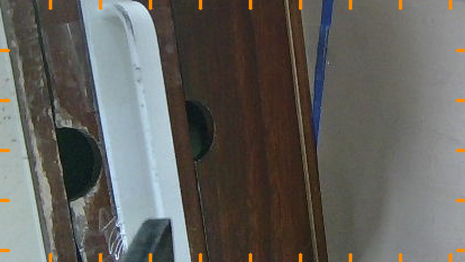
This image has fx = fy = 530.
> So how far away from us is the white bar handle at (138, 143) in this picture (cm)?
28.0 cm
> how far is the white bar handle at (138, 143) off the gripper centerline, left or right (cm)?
left 9.6 cm
